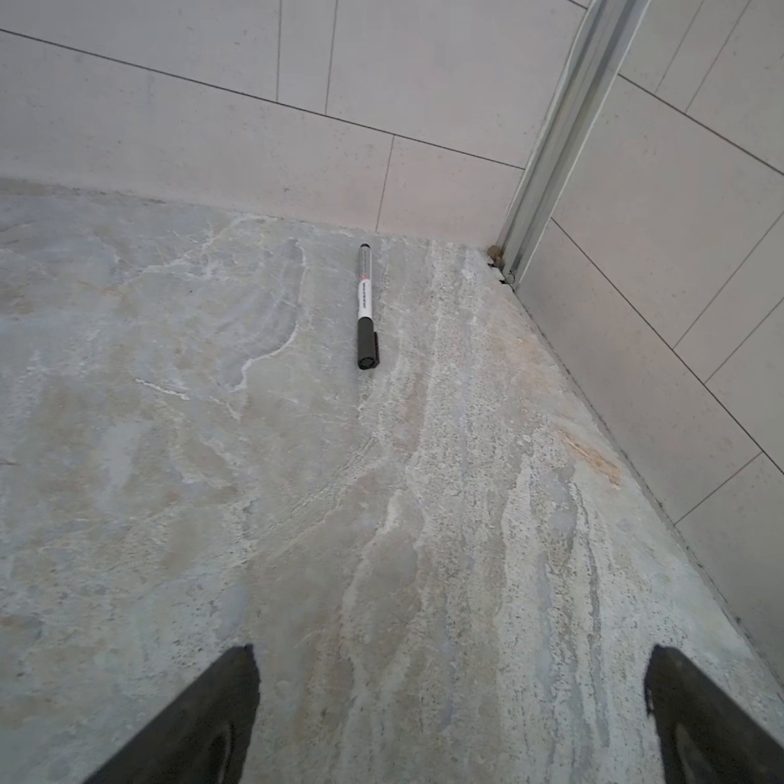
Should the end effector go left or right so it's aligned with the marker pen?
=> Left
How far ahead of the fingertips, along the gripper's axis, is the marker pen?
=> ~212 millimetres
